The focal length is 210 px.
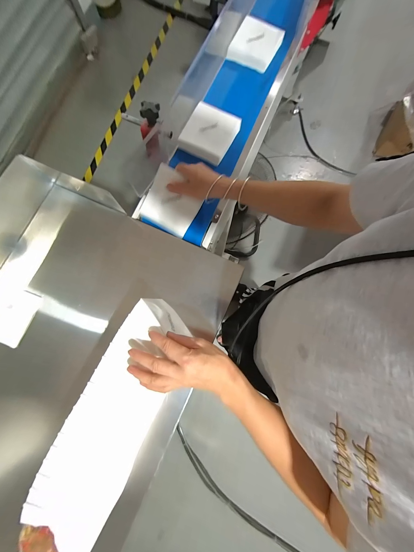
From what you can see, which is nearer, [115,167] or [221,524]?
[221,524]

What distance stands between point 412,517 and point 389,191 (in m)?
0.261

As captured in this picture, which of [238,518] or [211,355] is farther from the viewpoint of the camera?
[238,518]

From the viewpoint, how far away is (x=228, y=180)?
0.414 metres

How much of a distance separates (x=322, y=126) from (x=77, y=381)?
2.107 meters

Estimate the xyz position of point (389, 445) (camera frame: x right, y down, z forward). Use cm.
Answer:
(12.8, 11.8, 14.6)

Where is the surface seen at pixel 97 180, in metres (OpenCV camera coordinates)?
(-0.808, -0.706, 1.550)

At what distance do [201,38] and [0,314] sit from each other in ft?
7.840

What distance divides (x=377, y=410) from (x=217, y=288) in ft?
1.116

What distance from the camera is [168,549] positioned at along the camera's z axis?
1111mm

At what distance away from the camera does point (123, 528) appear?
39.9 centimetres

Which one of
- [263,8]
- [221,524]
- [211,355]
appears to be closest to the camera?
[211,355]

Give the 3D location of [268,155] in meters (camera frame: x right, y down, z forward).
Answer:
(0.398, -0.778, 1.359)

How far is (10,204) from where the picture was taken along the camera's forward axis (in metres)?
0.527

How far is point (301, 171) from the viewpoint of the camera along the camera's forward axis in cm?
144.7

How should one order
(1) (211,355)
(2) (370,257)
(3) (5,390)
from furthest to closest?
1. (3) (5,390)
2. (1) (211,355)
3. (2) (370,257)

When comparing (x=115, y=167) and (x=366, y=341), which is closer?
(x=366, y=341)

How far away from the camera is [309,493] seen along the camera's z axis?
0.269 metres

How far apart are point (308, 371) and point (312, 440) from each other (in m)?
0.059

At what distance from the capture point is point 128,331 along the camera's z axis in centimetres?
33.7

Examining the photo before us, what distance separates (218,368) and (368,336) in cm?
19.0

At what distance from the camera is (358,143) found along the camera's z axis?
1.513 meters

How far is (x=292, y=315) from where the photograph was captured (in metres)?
0.255
